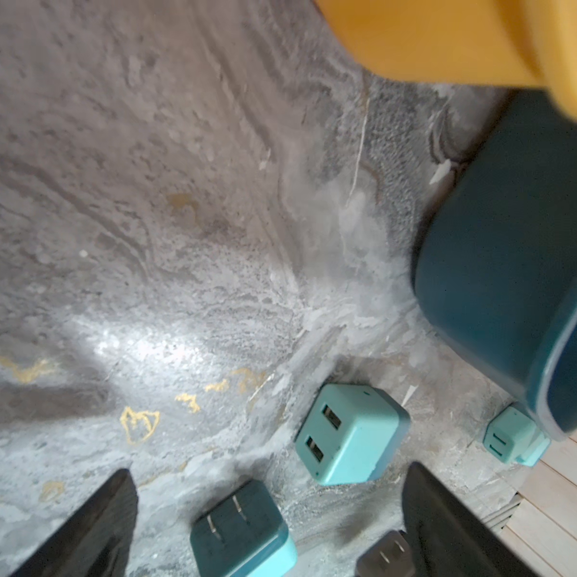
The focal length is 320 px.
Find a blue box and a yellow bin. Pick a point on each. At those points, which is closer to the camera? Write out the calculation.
Blue box: at (356, 425), depth ≈ 14.3 cm
Yellow bin: at (429, 37), depth ≈ 6.5 cm
Comparison: 6.5 < 14.3
Closer: yellow bin
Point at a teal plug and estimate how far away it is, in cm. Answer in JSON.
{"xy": [516, 441], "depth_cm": 30.0}
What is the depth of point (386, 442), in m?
0.16
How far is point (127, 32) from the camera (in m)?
0.07
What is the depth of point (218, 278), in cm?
10.8
